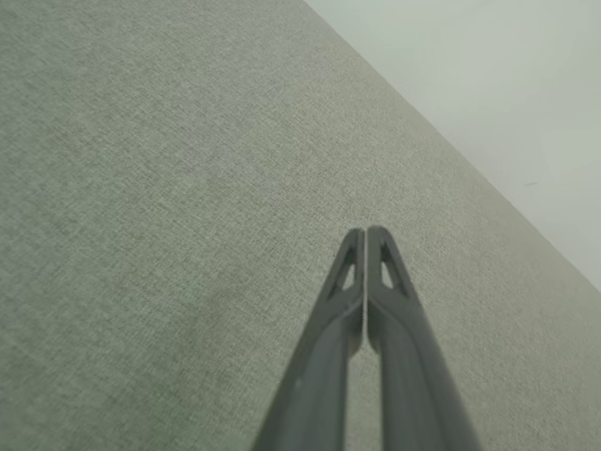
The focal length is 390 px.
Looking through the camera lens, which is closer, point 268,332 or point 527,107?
point 268,332

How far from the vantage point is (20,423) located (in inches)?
4.62

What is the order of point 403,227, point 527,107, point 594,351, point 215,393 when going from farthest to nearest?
point 527,107, point 594,351, point 403,227, point 215,393

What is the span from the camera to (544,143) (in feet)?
1.798

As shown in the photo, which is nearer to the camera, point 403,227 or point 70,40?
point 70,40

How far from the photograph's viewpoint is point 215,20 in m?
0.278

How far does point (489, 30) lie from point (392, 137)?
0.320 metres

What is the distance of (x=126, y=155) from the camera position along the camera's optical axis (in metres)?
0.181

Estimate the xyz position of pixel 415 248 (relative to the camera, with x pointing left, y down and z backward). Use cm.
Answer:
(-7.6, 1.5, -24.6)

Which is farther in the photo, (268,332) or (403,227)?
(403,227)

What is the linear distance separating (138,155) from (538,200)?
2.084 ft

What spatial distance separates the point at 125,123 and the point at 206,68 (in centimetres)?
7.3

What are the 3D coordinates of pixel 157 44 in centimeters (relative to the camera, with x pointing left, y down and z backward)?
(8.1, -10.3, -23.1)

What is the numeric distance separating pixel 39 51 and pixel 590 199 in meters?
0.710

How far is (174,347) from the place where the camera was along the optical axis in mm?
151

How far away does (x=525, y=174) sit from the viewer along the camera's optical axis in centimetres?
58.4

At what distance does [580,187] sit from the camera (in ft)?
1.851

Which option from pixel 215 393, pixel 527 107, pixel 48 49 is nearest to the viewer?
pixel 215 393

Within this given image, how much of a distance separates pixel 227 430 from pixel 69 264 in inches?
3.26

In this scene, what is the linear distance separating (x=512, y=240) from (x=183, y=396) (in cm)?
33.0

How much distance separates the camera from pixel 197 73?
0.232 meters

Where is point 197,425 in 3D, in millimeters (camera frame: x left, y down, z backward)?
(37, 72, -143)

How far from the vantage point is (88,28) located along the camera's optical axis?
21.2 centimetres
